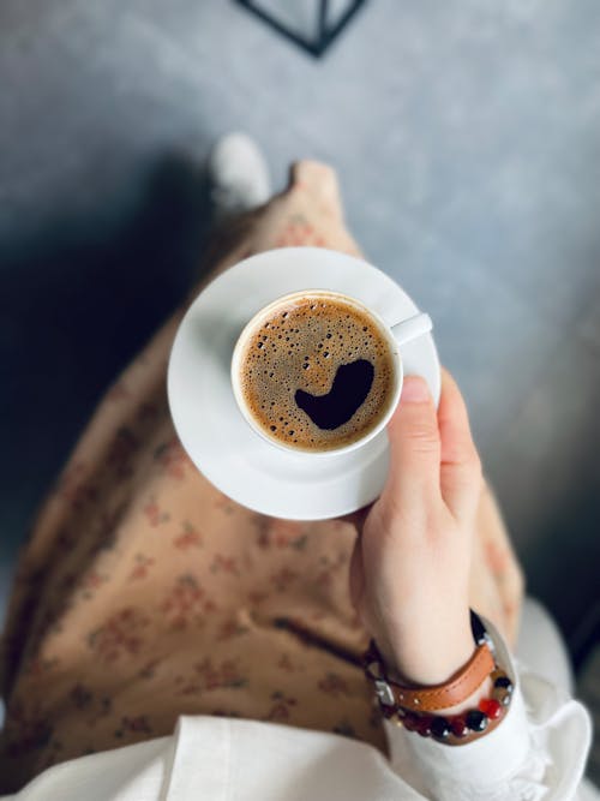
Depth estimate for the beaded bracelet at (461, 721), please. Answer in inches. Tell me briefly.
The estimated depth of the beaded bracelet at (461, 721) from the camera is 19.3 inches.

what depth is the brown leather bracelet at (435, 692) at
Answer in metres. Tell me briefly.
From the viewpoint of this photo, the brown leather bracelet at (435, 692) is 0.491 metres away.

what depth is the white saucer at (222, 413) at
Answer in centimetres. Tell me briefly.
From the lens, the white saucer at (222, 413) is about 50.7 centimetres away.

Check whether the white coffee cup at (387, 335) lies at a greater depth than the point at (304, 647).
No

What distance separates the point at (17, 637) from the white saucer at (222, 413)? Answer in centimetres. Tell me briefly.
Between the point at (17, 637) and the white saucer at (222, 413), the distance is 21.4 centimetres.

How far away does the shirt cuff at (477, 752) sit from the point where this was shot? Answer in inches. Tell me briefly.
The camera sees the shirt cuff at (477, 752) at a depth of 19.2 inches.

